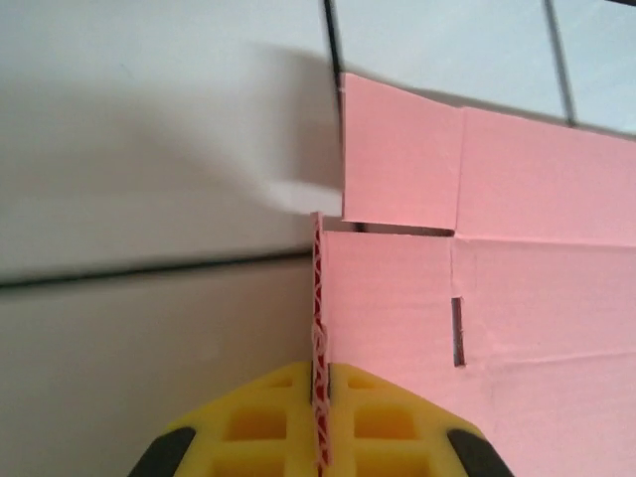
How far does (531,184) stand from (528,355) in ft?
0.19

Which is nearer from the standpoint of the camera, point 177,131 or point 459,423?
point 459,423

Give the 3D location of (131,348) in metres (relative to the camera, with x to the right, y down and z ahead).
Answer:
(-0.041, 0.024, 0.087)

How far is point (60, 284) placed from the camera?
0.273ft

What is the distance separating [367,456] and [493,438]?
82 millimetres

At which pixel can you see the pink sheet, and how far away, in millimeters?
[517, 279], 129 millimeters

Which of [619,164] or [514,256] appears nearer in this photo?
[514,256]

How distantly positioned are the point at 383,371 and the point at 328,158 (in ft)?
0.20

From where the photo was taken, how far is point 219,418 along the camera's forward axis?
0.07 meters

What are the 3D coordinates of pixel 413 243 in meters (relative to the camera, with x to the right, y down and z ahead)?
(0.029, 0.001, 0.116)

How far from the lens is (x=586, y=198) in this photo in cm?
14.6

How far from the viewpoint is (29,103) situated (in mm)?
86

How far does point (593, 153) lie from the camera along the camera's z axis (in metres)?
0.15

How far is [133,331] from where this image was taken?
0.286 ft

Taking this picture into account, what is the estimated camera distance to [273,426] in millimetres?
71

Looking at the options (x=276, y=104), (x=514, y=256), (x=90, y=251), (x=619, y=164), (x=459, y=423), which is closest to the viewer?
(x=459, y=423)

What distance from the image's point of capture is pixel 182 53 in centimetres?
10.0

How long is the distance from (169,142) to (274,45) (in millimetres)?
42
